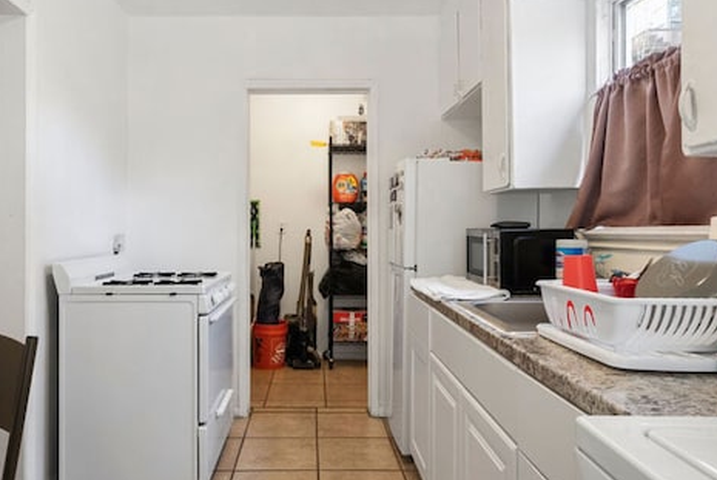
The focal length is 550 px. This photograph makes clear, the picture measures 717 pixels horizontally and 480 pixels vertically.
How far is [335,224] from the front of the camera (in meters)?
4.55

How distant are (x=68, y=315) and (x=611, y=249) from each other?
2.20 meters

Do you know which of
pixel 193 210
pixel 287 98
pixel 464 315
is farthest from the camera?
pixel 287 98

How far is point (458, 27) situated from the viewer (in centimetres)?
296

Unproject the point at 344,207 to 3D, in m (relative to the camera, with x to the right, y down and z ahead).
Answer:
(-0.12, -0.27, 4.66)

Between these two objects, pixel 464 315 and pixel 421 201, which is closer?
pixel 464 315

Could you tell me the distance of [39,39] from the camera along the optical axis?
7.17 feet

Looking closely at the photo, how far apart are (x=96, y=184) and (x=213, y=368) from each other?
1173 mm

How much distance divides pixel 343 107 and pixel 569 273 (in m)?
3.81

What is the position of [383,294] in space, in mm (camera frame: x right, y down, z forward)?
(145, 327, 3411)

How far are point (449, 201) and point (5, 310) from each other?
6.64 feet

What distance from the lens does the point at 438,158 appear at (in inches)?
113

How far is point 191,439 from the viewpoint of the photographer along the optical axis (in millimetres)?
2339

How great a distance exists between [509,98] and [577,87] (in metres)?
0.28

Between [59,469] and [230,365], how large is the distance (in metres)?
0.95

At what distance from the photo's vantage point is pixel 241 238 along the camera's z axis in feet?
11.0

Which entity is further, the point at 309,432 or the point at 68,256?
the point at 309,432

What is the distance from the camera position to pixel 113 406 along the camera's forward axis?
2.30m

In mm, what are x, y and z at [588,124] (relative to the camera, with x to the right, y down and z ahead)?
(920, -468, 2293)

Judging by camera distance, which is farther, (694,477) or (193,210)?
(193,210)

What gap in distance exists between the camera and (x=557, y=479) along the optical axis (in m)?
1.10

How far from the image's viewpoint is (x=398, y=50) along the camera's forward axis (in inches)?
135

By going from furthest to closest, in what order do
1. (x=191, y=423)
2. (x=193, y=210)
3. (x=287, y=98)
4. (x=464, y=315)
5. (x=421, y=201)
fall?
1. (x=287, y=98)
2. (x=193, y=210)
3. (x=421, y=201)
4. (x=191, y=423)
5. (x=464, y=315)
